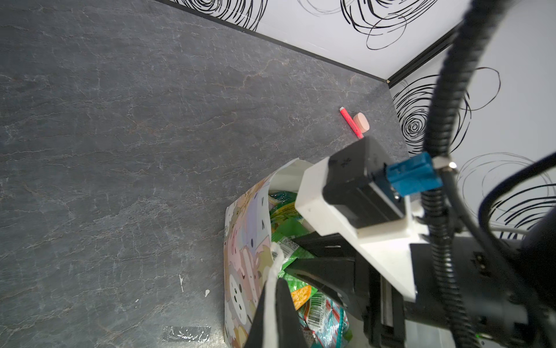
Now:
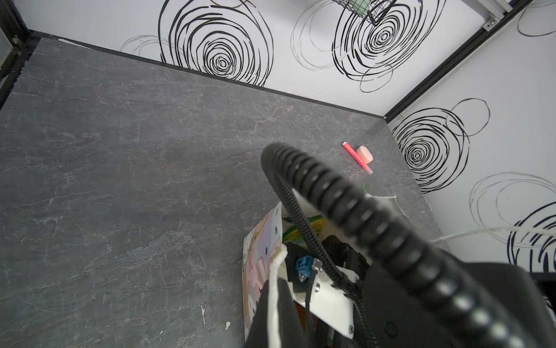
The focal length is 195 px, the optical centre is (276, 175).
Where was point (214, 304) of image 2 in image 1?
[193, 273]
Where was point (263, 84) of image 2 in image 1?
[255, 28]
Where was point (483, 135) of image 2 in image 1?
[487, 111]
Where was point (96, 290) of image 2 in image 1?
[60, 260]
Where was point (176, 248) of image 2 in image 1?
[151, 217]
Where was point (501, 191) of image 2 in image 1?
[490, 171]
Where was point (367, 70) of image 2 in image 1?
[377, 21]
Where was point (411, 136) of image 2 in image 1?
[411, 105]
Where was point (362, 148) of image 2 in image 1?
[360, 115]
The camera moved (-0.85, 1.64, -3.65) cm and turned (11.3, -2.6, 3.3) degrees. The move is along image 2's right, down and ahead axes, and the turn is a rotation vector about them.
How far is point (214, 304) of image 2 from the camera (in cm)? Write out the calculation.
Match in image 1: (193, 273)
Lens distortion: small, but non-square pixels can throw off triangulation
Depth ≈ 32.9 cm
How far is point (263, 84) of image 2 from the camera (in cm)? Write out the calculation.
Match in image 1: (255, 28)
Lens distortion: small, but non-square pixels can throw off triangulation
Depth ≈ 66.8 cm
